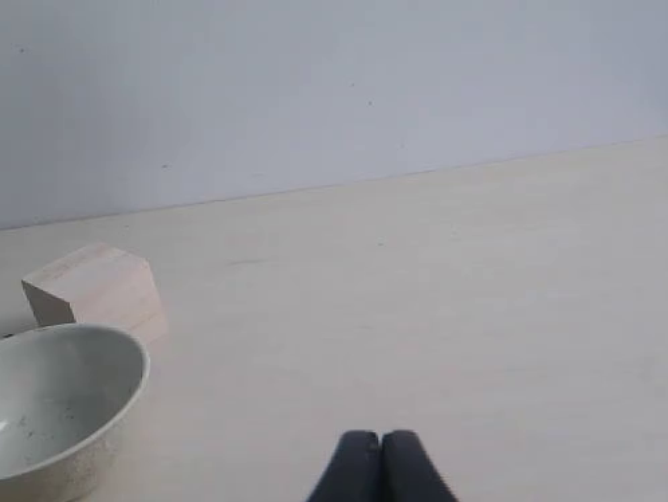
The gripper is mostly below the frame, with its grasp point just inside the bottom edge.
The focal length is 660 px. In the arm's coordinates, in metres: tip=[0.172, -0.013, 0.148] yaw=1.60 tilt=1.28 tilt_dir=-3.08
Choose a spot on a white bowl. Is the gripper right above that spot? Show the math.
White bowl: at (40, 399)
Where the gripper would land: below the picture
Offset right in the picture ≈ -0.215 m
Offset up in the picture ≈ 0.206 m
Picture right, in the arm's axes = (cos(yaw), sin(yaw)) = (cos(1.60), sin(1.60)) = (-0.029, 1.000)
Picture up, in the arm's axes = (-sin(yaw), cos(yaw)) = (-1.000, -0.029)
Move = offset right × picture right + offset up × picture up = -0.215 × (-0.029, 1.000) + 0.206 × (-1.000, -0.029) = (-0.200, -0.221) m
Goal = tip + move = (0.172, -0.013) + (-0.200, -0.221) = (-0.028, -0.234) m
Length of the move = √((-0.200)² + (-0.221)²) = 0.298 m
Lined up (within 0.02 m)? 0.298 ≥ 0.02, so no
